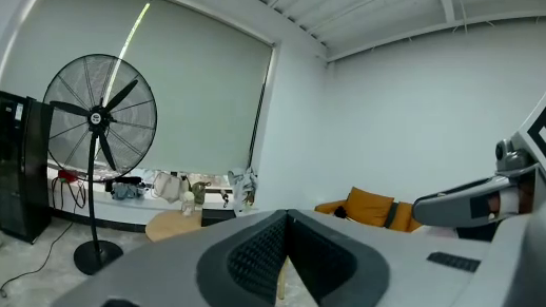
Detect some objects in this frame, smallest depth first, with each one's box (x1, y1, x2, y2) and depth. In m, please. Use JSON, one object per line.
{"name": "round wooden table", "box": [145, 210, 201, 242], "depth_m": 0.828}
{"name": "orange cushion", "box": [389, 202, 412, 232], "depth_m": 1.268}
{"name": "orange cushion", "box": [344, 187, 394, 227], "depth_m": 1.554}
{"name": "orange sofa", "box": [315, 188, 422, 232], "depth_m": 1.554}

